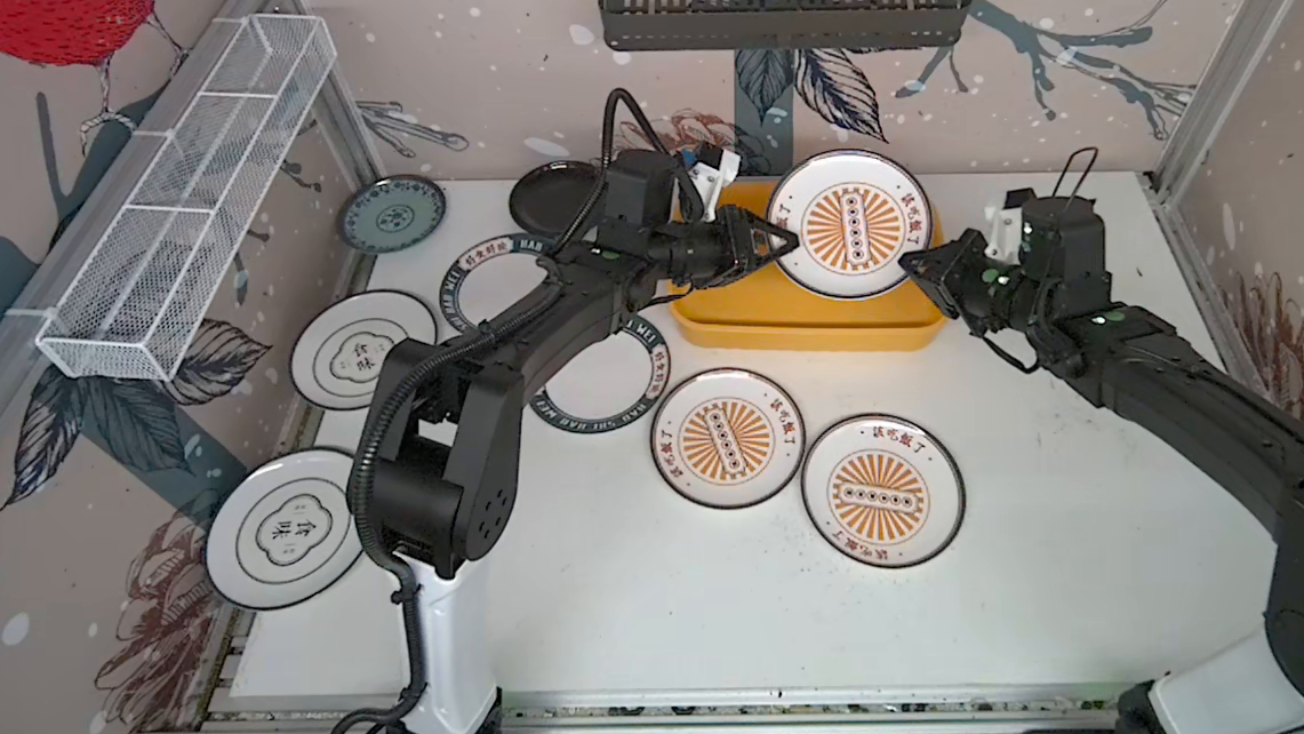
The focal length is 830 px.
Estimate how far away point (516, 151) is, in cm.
123.0
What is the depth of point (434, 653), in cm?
58.6
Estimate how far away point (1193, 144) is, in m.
1.196
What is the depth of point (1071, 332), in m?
0.654
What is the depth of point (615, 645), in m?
0.828
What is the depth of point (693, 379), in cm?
99.0
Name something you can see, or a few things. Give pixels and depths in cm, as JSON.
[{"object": "small teal patterned plate", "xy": [396, 210], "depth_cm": 120.3}]
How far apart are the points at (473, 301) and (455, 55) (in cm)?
32.8
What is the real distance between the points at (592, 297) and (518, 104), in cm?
57.6
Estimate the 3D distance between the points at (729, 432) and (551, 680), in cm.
31.4
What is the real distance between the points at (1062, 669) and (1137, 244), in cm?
61.3
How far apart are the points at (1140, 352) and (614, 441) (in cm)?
57.2
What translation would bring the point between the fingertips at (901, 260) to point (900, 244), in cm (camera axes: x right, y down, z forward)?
0.0, -1.7, 0.7
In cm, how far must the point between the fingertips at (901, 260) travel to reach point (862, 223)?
6.0
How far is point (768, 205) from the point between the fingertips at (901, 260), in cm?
15.4
